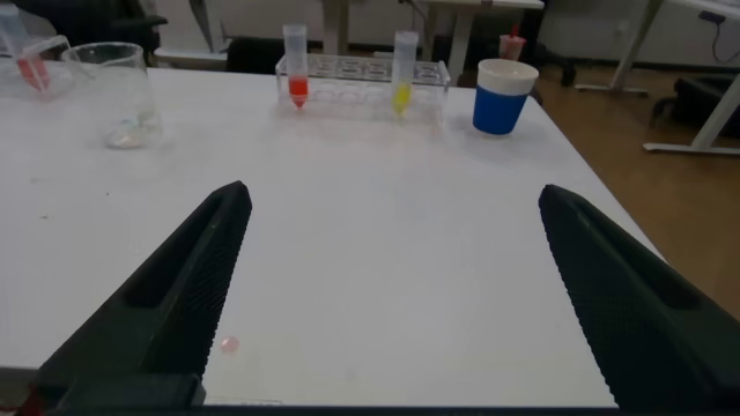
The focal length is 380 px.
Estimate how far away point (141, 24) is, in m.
1.139
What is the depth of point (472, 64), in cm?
302.3
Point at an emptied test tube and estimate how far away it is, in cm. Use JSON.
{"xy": [294, 30], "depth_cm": 49.0}
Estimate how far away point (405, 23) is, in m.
3.174
